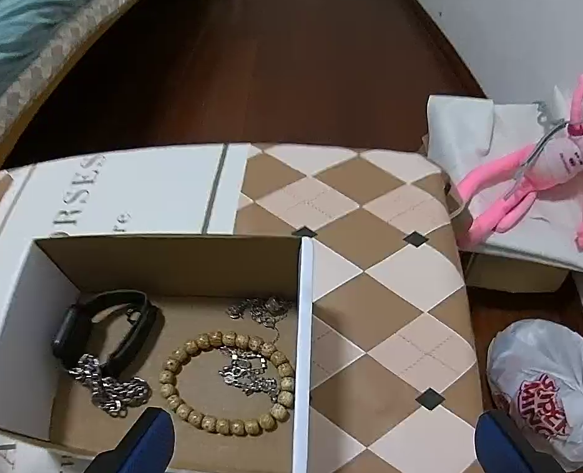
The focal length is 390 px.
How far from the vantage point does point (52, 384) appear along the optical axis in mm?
213

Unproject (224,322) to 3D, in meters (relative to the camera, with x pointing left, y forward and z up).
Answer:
(0.045, 0.246, -0.055)

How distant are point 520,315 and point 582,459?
33.7cm

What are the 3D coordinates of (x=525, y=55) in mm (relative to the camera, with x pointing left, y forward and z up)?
(-595, 810, 518)

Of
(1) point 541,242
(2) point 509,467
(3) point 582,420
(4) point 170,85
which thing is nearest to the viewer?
(2) point 509,467

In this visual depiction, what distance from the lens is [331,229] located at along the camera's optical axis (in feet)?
0.955

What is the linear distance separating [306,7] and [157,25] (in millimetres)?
729

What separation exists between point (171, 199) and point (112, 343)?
0.425ft

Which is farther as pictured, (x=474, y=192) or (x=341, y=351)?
(x=474, y=192)

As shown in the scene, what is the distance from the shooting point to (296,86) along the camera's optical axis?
1208mm

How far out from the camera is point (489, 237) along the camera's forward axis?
1.924ft

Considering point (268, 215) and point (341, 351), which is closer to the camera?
point (341, 351)

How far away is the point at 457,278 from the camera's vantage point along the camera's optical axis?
0.265 meters

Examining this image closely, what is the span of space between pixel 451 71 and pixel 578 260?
103.6 centimetres

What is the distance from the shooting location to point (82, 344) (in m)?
0.225

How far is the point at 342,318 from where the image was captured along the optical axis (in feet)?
0.812

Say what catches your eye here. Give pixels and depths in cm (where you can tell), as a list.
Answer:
- open cardboard box [304,354]: 16.1 cm
- wooden bead bracelet [225,382]
- black smart band [100,331]
- heavy silver chain [111,387]
- pink plush toy [564,155]: 57.4 cm
- white plastic bag [552,392]: 44.2 cm

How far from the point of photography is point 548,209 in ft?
2.095
